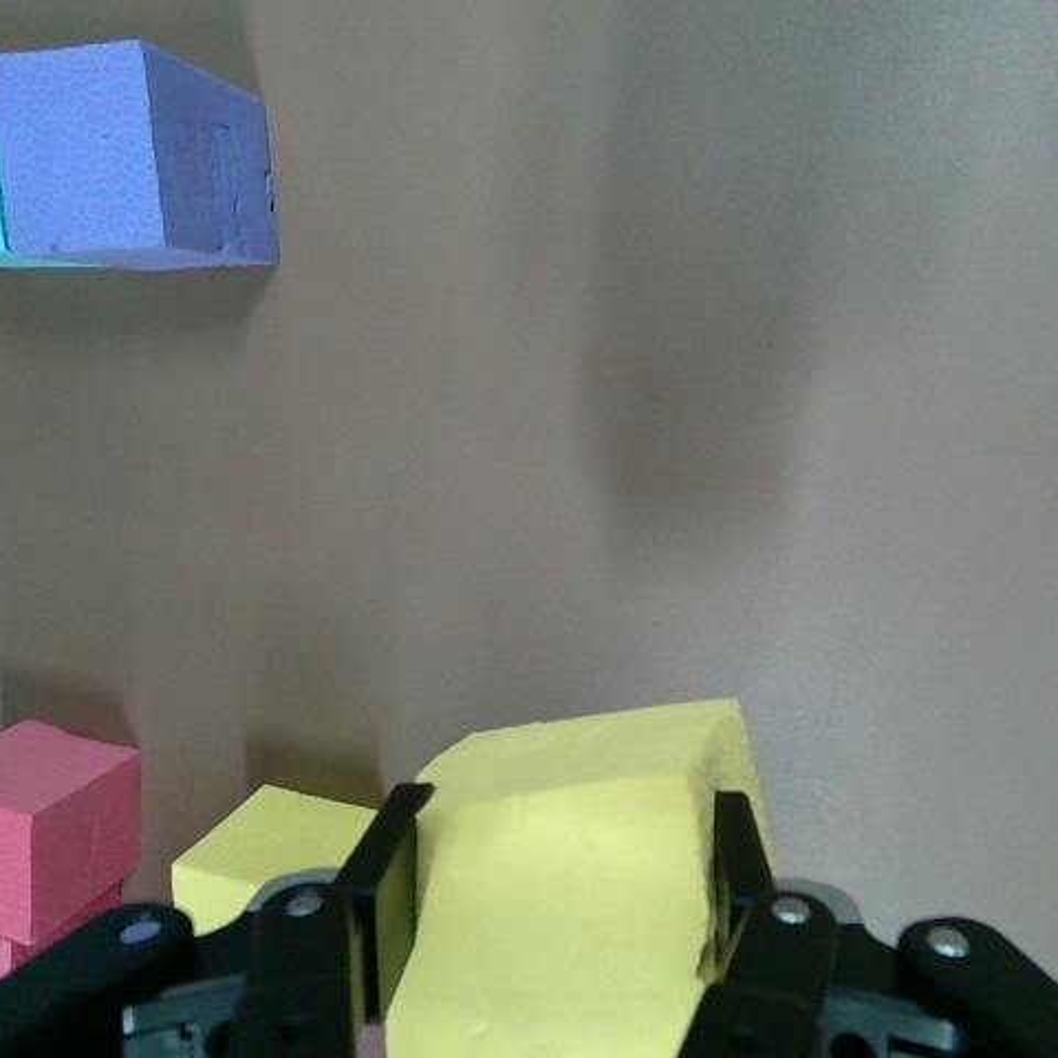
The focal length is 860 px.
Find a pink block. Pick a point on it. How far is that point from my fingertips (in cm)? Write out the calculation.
Where the fingertips would meet: pixel (570, 861), depth ≈ 16.4 cm
Pink block: pixel (27, 821), depth ≈ 32.8 cm
Forward = object depth − fingertip depth = 32.8 − 16.4 = 16.4 cm
Right of the fingertips ≈ -22.1 cm
Down from the fingertips ≈ 4.7 cm
Straight-line distance = √(forward² + right² + down²) = √(16.4² + (-22.1)² + 4.7²) = 27.9 cm
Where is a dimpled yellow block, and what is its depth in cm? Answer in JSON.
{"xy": [287, 832], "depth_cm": 34.2}
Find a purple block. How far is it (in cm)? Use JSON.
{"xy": [128, 153], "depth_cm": 26.2}
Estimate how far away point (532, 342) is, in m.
0.310
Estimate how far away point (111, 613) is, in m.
0.370
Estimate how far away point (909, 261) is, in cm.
28.1
